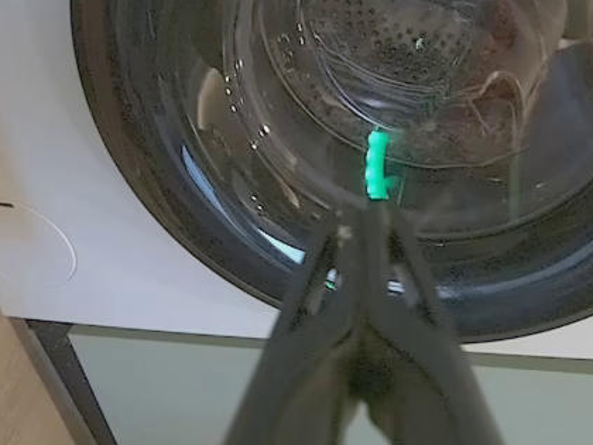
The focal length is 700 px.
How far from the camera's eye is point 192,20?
472 millimetres

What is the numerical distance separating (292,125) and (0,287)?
0.392 m

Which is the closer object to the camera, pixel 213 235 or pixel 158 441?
pixel 213 235

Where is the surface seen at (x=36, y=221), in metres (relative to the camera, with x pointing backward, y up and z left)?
(-0.669, 0.004, 0.235)

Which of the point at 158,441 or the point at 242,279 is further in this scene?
the point at 158,441

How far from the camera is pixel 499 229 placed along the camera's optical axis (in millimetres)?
547

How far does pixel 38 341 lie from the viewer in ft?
2.775

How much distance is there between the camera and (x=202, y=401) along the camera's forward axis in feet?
2.753

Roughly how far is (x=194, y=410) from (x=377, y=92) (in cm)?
49.3

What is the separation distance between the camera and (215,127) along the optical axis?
1.718ft

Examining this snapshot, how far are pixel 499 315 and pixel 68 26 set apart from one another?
40.3 cm

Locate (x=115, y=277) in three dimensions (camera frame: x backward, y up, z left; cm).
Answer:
(-70.1, -5.0, 17.1)

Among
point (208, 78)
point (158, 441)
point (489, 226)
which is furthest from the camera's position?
point (158, 441)

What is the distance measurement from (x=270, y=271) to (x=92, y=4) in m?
0.242

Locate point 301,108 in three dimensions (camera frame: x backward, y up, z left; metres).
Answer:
(-0.534, 0.089, -0.004)

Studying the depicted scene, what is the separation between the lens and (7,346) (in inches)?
33.73

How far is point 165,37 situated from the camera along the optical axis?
476mm

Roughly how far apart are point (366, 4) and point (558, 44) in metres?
0.137

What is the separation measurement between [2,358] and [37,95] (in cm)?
39.7

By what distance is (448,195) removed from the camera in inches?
21.88

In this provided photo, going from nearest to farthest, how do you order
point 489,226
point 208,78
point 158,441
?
point 208,78 < point 489,226 < point 158,441

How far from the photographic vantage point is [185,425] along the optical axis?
0.883 metres
